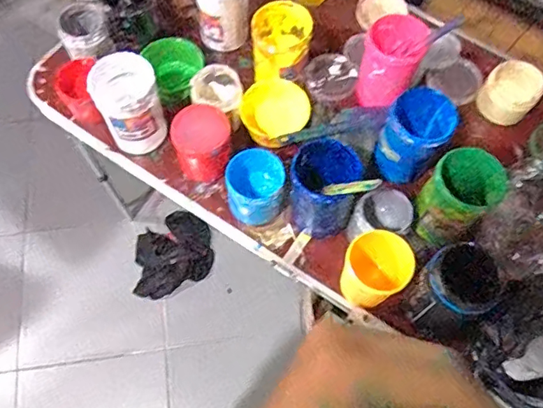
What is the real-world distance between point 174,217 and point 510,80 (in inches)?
38.16

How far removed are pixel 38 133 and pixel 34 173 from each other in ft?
0.429

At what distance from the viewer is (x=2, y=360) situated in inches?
53.82

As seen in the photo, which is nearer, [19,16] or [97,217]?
[97,217]

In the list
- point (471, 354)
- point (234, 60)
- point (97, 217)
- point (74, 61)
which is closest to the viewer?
point (471, 354)

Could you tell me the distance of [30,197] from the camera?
1.569m

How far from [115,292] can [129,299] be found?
0.161ft

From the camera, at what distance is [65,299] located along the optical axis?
1.444 m

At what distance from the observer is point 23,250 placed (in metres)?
1.502

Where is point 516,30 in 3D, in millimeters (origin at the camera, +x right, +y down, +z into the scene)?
(787, -556, 1637)

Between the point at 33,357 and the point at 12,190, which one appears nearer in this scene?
the point at 33,357

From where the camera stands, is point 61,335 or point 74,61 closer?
point 74,61

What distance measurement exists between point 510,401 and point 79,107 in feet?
2.554

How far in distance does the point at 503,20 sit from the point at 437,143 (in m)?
1.119

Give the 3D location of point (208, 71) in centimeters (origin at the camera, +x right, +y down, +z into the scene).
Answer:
(-10.3, -21.8, 83.4)

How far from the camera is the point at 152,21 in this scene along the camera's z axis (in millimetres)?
872

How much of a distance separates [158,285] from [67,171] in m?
0.464

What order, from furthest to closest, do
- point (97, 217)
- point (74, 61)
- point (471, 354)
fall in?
point (97, 217) > point (74, 61) > point (471, 354)

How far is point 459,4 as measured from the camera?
1.639 meters

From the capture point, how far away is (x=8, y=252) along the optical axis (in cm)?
151.6

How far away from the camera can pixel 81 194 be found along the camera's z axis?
60.90 inches

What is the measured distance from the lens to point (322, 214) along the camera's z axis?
0.789 m

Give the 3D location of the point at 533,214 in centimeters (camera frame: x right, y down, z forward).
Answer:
(40.7, 1.6, 79.1)
